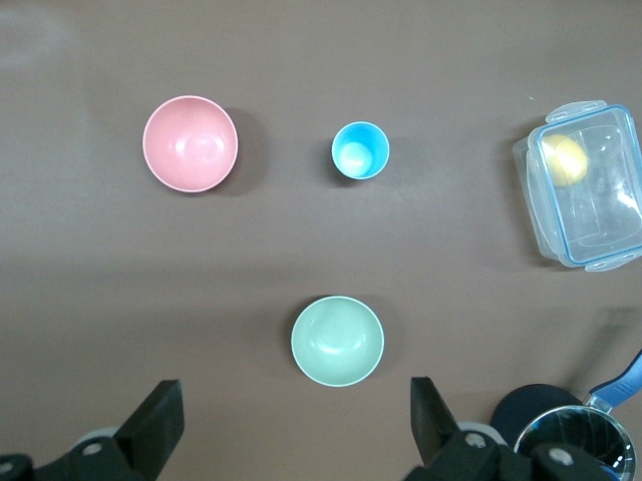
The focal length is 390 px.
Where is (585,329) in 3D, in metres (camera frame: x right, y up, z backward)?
(0.415, -0.138, -0.609)

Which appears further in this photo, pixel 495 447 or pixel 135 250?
pixel 135 250

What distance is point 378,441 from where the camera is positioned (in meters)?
0.624

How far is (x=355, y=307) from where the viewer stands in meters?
0.592

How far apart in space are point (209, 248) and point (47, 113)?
1.058 ft

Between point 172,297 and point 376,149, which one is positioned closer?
point 376,149

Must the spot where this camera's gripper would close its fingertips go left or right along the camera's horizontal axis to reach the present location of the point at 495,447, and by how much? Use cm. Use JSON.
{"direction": "right", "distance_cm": 5.6}

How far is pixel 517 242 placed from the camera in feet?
1.974

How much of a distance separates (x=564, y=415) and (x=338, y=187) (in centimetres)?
46.2

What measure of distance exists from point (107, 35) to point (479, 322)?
2.378 feet

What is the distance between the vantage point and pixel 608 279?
1.982 feet

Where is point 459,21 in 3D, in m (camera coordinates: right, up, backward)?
(0.206, 0.333, -0.580)

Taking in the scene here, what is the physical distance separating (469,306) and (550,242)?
0.490 ft

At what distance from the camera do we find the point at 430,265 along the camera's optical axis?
1.985ft

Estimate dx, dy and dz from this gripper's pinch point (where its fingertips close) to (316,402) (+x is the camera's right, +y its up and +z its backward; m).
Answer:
(0.000, -0.198, -0.457)

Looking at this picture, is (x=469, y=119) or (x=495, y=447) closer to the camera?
(x=495, y=447)

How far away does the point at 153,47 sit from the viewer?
58.5 centimetres

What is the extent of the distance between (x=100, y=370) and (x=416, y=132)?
625 mm

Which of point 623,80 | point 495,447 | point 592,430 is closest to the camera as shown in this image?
point 495,447

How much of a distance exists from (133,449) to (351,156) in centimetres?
51.2

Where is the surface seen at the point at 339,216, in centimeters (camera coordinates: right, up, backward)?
(2.5, 3.9, -60.1)

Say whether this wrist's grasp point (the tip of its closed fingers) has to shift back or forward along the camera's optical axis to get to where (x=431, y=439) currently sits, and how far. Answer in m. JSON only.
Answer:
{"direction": "back", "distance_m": 0.044}

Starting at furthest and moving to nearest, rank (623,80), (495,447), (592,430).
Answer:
(623,80), (592,430), (495,447)

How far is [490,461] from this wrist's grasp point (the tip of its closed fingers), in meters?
0.086

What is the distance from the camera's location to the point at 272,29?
1.911ft

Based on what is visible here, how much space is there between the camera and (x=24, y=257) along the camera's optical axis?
0.606m

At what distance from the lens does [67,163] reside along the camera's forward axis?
1.960 feet
